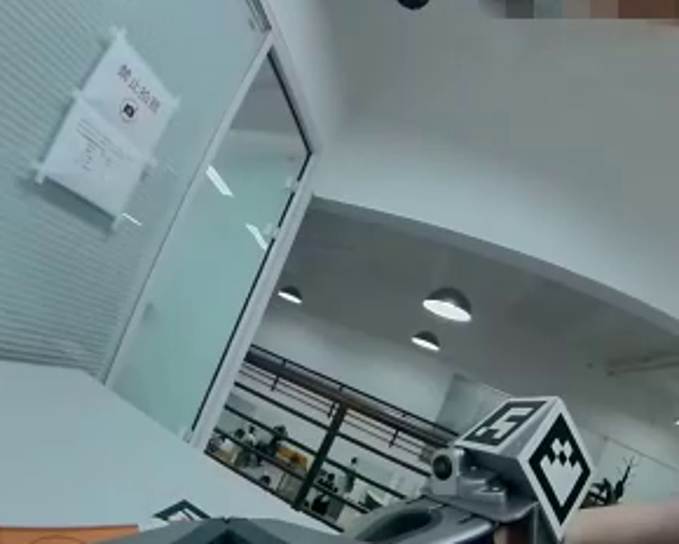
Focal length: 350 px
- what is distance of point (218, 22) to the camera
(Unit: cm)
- 118.2 cm
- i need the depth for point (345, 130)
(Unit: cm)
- 261.8 cm
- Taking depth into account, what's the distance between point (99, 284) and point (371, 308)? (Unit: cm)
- 492.1 cm
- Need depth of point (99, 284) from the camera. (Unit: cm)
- 95.7 cm
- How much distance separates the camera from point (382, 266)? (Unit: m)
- 5.641 m
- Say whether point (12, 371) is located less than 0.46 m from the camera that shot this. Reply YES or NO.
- NO
